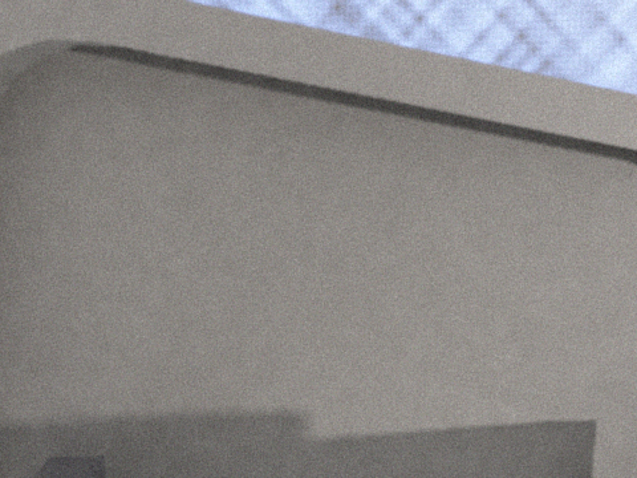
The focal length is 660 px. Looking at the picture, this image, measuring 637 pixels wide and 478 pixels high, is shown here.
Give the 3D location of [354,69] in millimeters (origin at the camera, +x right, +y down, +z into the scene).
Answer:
(5, -21, 82)

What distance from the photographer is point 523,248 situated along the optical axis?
0.331 ft

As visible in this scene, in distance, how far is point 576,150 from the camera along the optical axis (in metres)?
0.098

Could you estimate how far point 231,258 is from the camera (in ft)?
0.328

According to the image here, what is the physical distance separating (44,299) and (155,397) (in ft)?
0.075

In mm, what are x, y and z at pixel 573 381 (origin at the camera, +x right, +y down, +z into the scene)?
(41, 23, 106)

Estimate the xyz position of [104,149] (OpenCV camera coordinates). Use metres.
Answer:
(-0.031, -0.013, 0.096)

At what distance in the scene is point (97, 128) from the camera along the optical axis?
0.312 feet

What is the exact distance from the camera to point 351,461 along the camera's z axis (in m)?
0.108

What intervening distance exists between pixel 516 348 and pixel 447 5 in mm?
54

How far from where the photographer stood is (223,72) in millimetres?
94

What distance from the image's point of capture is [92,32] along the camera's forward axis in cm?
8.0

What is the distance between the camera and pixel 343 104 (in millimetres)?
95

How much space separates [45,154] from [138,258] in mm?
20

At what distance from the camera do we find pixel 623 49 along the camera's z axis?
0.100 m

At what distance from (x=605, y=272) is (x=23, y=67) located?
9.1cm
